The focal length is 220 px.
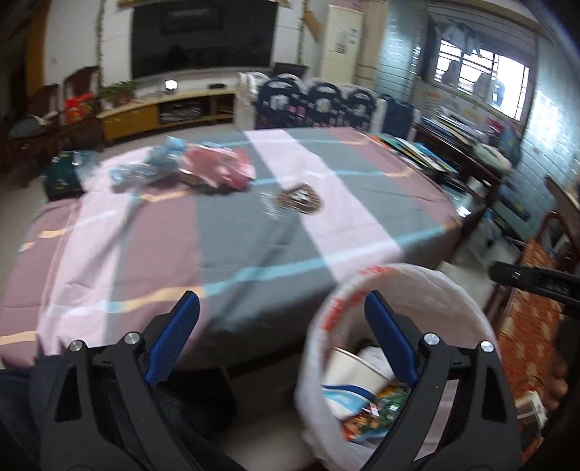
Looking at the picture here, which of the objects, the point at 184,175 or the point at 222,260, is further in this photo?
the point at 184,175

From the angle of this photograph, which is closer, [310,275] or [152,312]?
[152,312]

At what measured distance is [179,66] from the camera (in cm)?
176.0

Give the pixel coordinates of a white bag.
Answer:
[398, 283]

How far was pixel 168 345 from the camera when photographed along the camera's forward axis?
7.4cm

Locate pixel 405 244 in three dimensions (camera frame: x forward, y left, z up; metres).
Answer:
(0.313, -0.197, -0.018)

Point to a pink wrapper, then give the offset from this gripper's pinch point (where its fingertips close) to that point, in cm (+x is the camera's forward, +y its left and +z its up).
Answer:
(217,167), offset (22.0, 10.6, 14.4)

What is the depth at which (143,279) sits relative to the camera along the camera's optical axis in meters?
0.22

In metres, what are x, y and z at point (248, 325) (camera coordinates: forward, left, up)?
(0.209, 0.032, -0.094)

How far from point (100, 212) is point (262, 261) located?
1.010ft

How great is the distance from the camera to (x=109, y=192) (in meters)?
0.34

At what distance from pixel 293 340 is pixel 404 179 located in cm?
46.5

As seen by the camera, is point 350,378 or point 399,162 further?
point 399,162

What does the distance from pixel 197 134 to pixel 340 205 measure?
6.513 ft

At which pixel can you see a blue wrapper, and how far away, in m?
(152, 163), 0.338 m

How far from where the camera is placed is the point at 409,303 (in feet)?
0.93

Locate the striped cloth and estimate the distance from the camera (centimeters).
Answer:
(253, 236), 29.4 centimeters

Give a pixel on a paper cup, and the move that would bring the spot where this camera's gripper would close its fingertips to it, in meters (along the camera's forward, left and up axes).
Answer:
(357,369), offset (0.096, -0.095, -0.134)

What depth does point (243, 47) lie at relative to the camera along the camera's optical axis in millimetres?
1880

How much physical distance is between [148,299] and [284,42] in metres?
3.03

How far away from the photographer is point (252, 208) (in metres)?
0.34

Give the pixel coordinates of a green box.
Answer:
(63, 174)

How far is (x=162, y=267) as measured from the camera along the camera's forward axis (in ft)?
0.78
